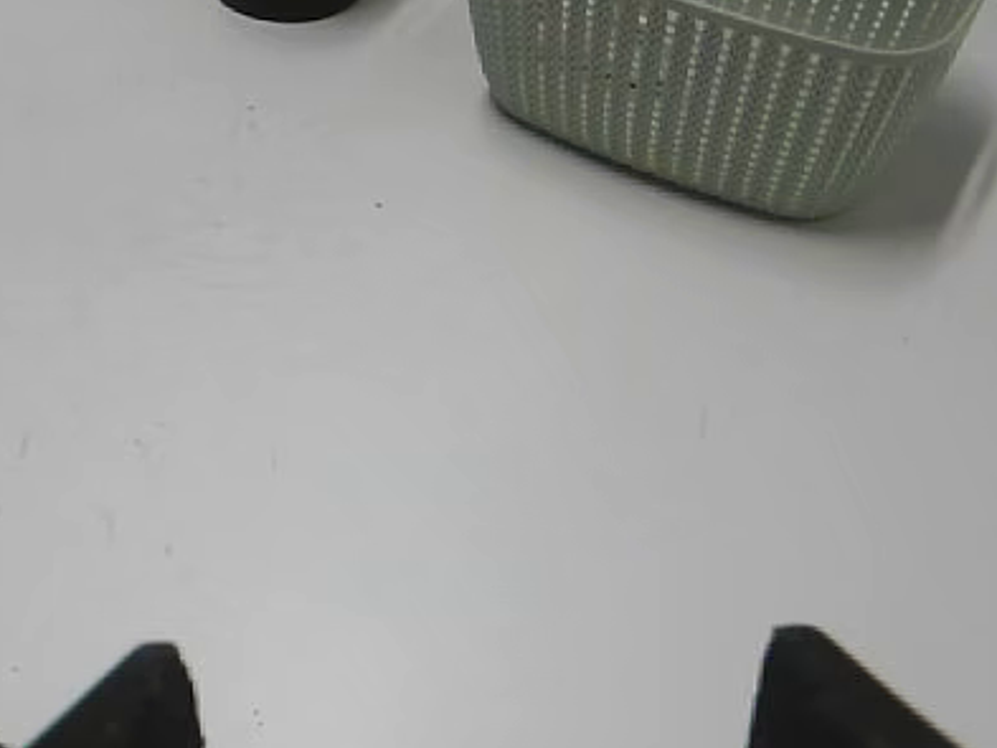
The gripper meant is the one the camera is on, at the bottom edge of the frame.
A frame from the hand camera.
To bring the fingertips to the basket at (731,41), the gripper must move 9.8 cm right, 2.8 cm up and 37.9 cm forward.
